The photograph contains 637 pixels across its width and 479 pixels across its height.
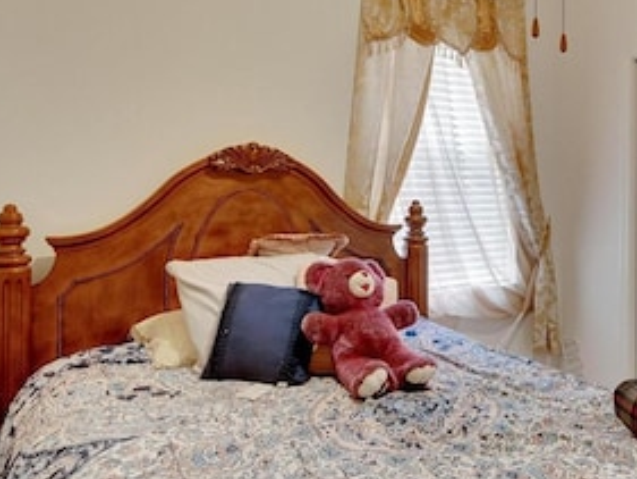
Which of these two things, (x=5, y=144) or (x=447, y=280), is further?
(x=447, y=280)

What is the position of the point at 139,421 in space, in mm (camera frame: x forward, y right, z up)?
(1704, -388, -412)

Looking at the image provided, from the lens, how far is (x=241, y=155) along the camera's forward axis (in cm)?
262

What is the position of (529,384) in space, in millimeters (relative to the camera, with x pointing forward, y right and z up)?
(1811, 595, -409)

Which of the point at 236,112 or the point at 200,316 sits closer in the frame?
the point at 200,316

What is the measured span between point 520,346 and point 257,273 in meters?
1.62

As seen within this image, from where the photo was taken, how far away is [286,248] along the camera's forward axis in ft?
8.31

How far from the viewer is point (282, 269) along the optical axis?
2336mm

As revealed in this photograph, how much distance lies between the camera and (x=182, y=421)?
5.50 feet

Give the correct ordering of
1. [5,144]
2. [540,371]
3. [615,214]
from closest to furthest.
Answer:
[540,371] → [5,144] → [615,214]

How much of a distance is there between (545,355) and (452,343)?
4.00ft

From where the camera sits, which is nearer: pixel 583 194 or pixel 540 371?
pixel 540 371

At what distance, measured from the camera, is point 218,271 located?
7.63ft

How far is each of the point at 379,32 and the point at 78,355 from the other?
1680 millimetres

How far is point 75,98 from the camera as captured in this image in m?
2.47

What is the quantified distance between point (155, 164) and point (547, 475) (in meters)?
1.84

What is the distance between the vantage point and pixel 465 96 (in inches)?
122

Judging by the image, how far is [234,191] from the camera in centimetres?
263

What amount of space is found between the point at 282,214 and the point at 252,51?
2.15 ft

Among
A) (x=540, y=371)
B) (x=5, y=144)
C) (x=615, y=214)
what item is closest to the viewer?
(x=540, y=371)

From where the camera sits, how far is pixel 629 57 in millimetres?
2885

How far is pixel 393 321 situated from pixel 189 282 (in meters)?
0.66

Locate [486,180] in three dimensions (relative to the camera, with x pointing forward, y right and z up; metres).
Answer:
(3.17, 0.83, 0.29)
